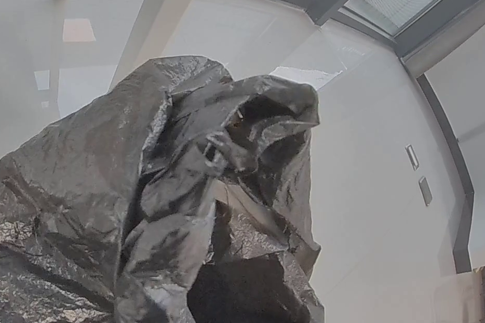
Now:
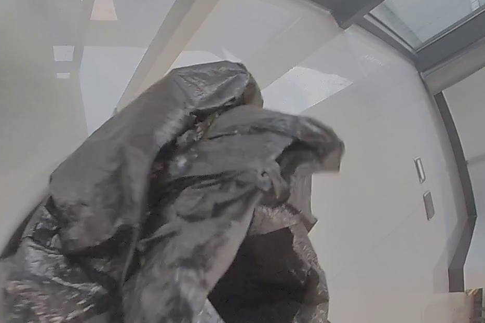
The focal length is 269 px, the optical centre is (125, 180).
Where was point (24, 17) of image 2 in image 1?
out of view
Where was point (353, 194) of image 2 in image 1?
[350, 192]
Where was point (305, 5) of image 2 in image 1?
[278, 6]
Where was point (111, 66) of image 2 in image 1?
[84, 93]
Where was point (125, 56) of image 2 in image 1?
[98, 81]
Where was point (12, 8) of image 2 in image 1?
out of view
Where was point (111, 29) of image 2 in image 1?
[82, 54]
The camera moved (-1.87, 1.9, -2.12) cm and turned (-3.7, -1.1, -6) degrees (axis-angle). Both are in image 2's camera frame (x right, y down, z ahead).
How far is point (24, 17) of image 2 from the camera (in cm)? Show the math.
In image 1: out of view, so can't triangulate
Depth ~ 41.4 cm
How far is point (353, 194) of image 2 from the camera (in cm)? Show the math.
In image 1: (350, 192)
Lens distortion: too large to triangulate
Depth ~ 57.8 cm
